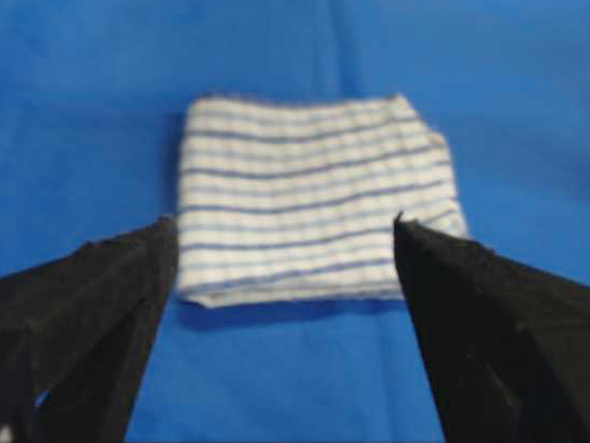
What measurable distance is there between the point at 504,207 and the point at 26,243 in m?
0.29

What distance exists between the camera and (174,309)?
38.3cm

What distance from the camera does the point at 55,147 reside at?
0.42m

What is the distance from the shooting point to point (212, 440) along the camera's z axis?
0.35m

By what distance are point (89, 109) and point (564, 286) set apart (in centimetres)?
38.6

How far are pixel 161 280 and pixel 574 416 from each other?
0.295 ft

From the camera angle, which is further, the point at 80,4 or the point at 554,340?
the point at 80,4

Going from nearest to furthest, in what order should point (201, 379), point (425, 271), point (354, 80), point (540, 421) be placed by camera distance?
point (540, 421), point (425, 271), point (201, 379), point (354, 80)

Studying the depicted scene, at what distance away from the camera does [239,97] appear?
0.44m

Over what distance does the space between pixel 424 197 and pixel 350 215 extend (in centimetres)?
5.0

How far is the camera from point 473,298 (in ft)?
0.37

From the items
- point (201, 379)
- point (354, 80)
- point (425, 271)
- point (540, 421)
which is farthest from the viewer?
point (354, 80)

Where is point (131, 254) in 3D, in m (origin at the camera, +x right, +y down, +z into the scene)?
(-0.031, 0.006, 0.130)

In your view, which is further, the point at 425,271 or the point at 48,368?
the point at 425,271

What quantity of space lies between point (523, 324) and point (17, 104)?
412 millimetres

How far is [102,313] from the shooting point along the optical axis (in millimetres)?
115

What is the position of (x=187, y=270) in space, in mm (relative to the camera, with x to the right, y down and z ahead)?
(-59, 27, 376)

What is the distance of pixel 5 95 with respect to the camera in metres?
0.44

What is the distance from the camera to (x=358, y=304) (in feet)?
1.32

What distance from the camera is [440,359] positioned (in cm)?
13.5

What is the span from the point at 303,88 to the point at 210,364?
0.692ft

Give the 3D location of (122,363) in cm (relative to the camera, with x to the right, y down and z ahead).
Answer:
(-3.3, 2.7, 13.3)
